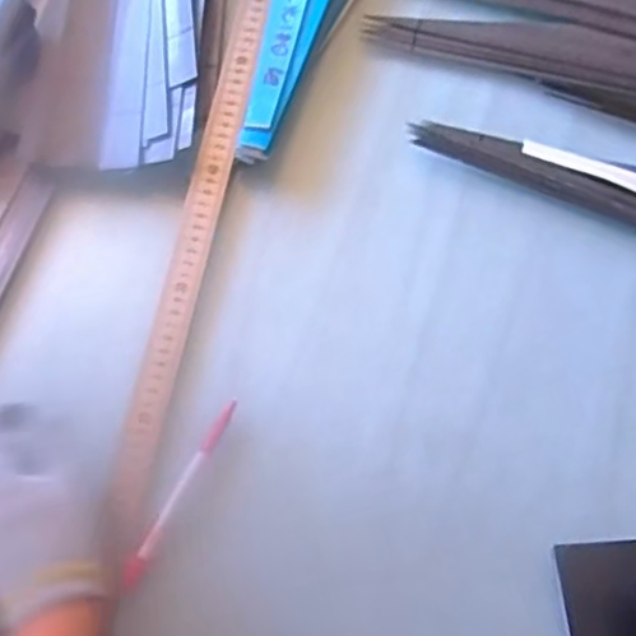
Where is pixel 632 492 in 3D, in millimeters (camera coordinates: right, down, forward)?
(210, 118, 553)

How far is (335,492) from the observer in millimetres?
549

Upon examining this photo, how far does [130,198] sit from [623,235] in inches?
14.78

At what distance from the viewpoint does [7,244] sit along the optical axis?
600mm

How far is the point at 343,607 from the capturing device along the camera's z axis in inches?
20.84

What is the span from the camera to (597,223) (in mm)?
601

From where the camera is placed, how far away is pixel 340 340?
0.587 m

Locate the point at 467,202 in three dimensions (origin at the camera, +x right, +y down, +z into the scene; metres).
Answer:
(0.113, -0.089, 0.619)

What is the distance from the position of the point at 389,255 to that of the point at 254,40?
21.7cm

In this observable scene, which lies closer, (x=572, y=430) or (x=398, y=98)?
(x=572, y=430)

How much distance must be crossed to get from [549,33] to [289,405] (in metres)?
0.375

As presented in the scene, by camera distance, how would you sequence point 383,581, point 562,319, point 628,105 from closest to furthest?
point 383,581 → point 562,319 → point 628,105

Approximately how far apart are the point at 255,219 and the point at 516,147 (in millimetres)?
207

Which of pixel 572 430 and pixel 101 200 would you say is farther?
pixel 101 200

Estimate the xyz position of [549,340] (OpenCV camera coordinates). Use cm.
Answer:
(16.5, 1.6, 58.5)

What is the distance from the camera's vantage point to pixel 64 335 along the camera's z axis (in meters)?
0.591

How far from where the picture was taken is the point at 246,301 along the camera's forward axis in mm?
592

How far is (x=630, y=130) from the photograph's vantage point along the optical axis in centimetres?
64.5

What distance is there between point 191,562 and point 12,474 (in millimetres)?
139

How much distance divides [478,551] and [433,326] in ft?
0.524

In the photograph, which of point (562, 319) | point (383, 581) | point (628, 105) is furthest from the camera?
point (628, 105)

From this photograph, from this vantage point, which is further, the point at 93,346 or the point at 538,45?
the point at 538,45

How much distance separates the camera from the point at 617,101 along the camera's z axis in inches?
25.61
